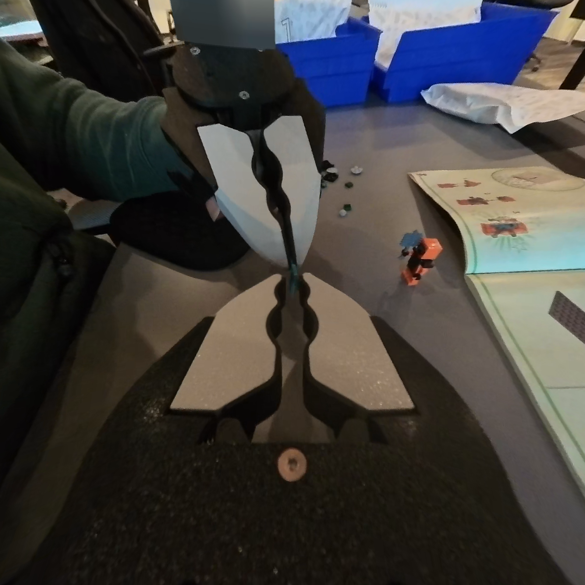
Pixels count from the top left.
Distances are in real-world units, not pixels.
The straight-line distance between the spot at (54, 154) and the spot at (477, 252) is 18 inches.
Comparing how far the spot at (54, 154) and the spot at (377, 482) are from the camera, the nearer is the spot at (377, 482).
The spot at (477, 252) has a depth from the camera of 9 inches.
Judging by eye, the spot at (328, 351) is 3 inches from the camera.
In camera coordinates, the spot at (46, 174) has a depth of 11 inches.
